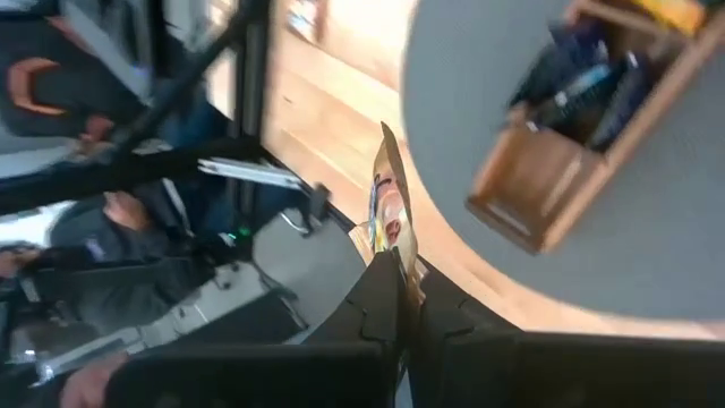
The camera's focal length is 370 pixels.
Q: Is the pale tan tea sachet located at x=389, y=215 less than 2 inches away from where the picture was taken?
A: Nope.
Q: For the log: distance between the spot at x=288, y=270 and the spot at x=293, y=254? Tell me briefly.
A: About 7.1 inches.
Q: depth check: the spot at x=297, y=127 vs the spot at x=682, y=297, which is farther
Tell me briefly.
A: I'd go with the spot at x=297, y=127.
Q: Measure how far the pale tan tea sachet located at x=389, y=215 and the spot at x=297, y=127 are from each other. Tell me briefly.
A: The distance is about 18.3 inches.
Q: When you look at this photo, can you tell me which of the two, the spot at x=73, y=261 or the spot at x=293, y=254, is positioned farther away from the camera that took it? Tell me briefly.
A: The spot at x=293, y=254, it's more distant.
